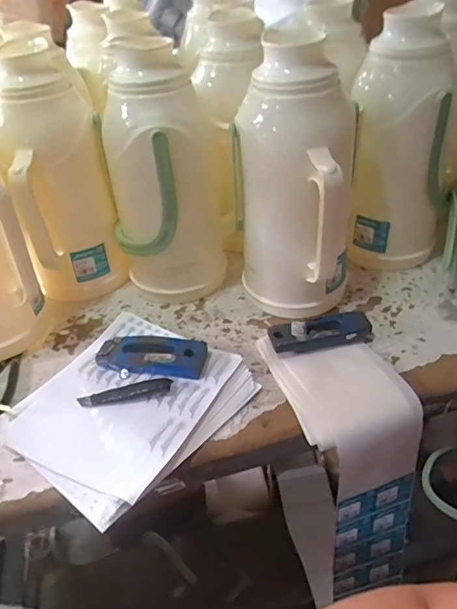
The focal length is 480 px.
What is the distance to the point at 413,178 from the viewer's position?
0.70m

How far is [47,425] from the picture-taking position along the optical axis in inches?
21.82

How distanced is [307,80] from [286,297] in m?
0.28

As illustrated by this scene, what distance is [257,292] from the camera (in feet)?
2.34

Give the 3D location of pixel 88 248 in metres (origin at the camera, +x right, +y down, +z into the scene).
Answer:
(-0.213, -0.084, 0.730)

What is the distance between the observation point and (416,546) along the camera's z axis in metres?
0.97

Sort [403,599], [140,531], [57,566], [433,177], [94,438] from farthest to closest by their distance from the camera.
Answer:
[140,531] > [57,566] > [433,177] > [94,438] > [403,599]

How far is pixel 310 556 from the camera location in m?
0.93

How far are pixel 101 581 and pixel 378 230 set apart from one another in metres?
0.87

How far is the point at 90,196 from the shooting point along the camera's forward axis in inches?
28.22

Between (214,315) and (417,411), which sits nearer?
(417,411)

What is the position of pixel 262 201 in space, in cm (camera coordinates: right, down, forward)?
(4.4, -13.3, 62.3)

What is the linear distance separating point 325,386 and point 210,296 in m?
0.25

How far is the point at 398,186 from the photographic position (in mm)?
724

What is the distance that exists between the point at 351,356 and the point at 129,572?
0.74 m

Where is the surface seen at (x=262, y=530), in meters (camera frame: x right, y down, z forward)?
(0.075, 0.506, 1.076)

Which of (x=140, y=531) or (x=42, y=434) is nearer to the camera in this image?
(x=42, y=434)

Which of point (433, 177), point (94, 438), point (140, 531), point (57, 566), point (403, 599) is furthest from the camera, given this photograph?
point (140, 531)

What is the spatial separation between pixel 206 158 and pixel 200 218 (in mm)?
88

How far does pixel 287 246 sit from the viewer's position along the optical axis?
0.64m

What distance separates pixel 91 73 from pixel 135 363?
1.860ft

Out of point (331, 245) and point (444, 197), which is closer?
point (331, 245)

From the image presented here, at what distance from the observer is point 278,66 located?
0.55 m
